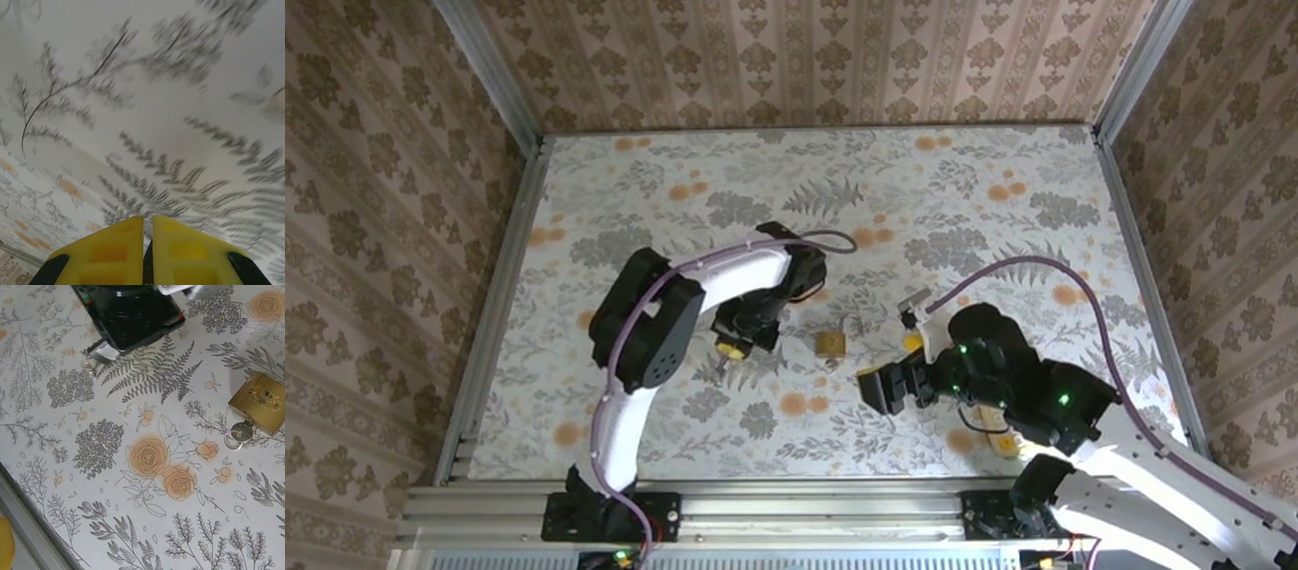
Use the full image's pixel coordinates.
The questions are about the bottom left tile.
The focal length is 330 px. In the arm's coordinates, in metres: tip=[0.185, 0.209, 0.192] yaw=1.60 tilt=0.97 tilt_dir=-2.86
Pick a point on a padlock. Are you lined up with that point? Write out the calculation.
Padlock: at (263, 405)
Going straight down, the gripper lands at: (255, 559)
Offset right in the image ≈ 0.024 m
Offset up in the image ≈ 0.115 m
Image right, in the arm's axes = (cos(yaw), sin(yaw)) = (cos(1.60), sin(1.60)) = (-0.029, 1.000)
Image up, in the arm's axes = (-sin(yaw), cos(yaw)) = (-1.000, -0.029)
Move = offset right * image right + offset up * image up = 0.024 * (-0.029, 1.000) + 0.115 * (-1.000, -0.029) = (-0.116, 0.021) m
New position = tip + move = (0.185, 0.209) + (-0.116, 0.021) = (0.069, 0.230) m
Distance to move = sqrt((-0.116)^2 + 0.021^2) = 0.118 m
Lined up (within 0.02 m)? 0.118 >= 0.02, so no
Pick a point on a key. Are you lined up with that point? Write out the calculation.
Key: at (239, 433)
Going straight down, the gripper lands at: (255, 559)
Offset right in the image ≈ 0.001 m
Offset up in the image ≈ 0.098 m
Image right, in the arm's axes = (cos(yaw), sin(yaw)) = (cos(1.60), sin(1.60)) = (-0.029, 1.000)
Image up, in the arm's axes = (-sin(yaw), cos(yaw)) = (-1.000, -0.029)
Move = offset right * image right + offset up * image up = 0.001 * (-0.029, 1.000) + 0.098 * (-1.000, -0.029) = (-0.098, -0.002) m
New position = tip + move = (0.185, 0.209) + (-0.098, -0.002) = (0.087, 0.207) m
Distance to move = sqrt((-0.098)^2 + (-0.002)^2) = 0.098 m
Lined up (within 0.02 m)? 0.098 >= 0.02, so no
